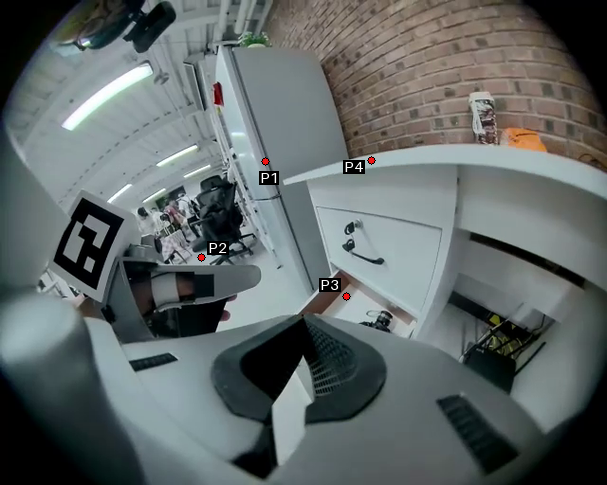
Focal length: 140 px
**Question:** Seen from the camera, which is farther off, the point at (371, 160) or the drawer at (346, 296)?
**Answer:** the drawer at (346, 296)

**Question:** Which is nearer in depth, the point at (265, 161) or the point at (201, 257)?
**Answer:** the point at (265, 161)

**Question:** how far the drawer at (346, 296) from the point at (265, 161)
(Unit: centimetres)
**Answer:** about 64.4 centimetres

